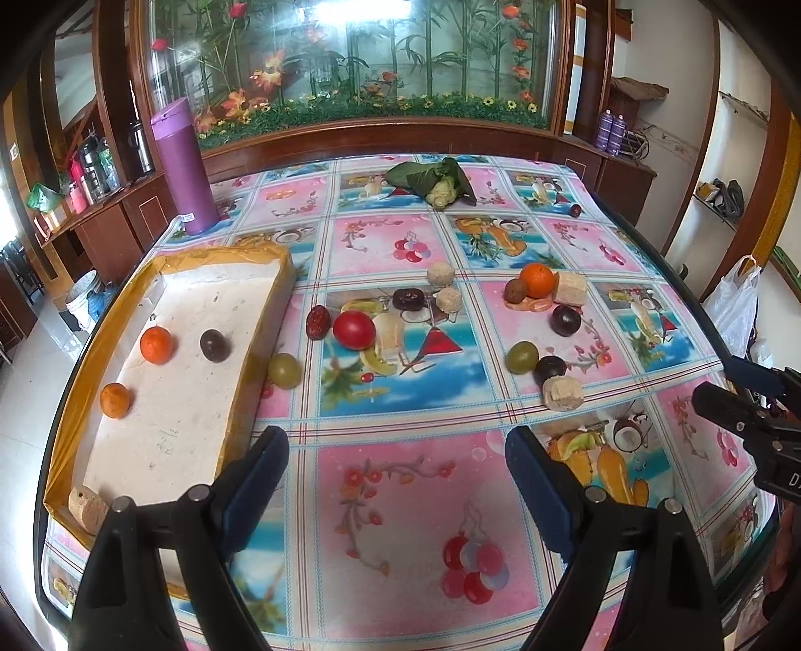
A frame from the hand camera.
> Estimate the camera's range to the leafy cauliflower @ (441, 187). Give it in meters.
about 0.369 m
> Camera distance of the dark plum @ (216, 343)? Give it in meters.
about 0.221 m
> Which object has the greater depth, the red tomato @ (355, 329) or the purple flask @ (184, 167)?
the purple flask
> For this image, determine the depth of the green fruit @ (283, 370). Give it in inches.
about 8.2 in
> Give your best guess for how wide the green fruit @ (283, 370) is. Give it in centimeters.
about 2.7 cm
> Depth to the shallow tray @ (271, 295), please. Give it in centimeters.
about 22.1 cm
